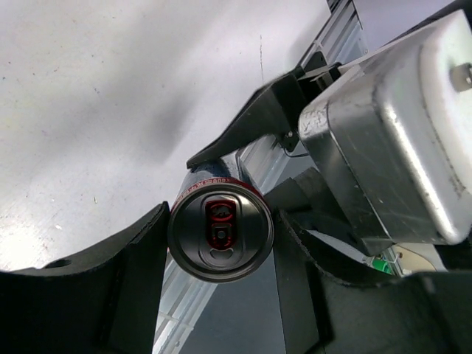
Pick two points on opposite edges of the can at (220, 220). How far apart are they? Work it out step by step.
Physical size ≈ 5.0 cm
Edges: (169, 249), (263, 197)
Size in the image = √((263 - 169)² + (249 - 197)²) = 107 px
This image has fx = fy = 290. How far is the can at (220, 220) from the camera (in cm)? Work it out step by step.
Distance = focal length · physical size / size in the image = 290 · 5.0 / 107 = 13.6 cm
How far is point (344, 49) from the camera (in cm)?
60.4
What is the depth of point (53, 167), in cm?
26.2
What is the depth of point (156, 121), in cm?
32.8
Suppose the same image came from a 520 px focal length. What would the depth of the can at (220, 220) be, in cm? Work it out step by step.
Distance = focal length · physical size / size in the image = 520 · 5.0 / 107 = 24.3 cm
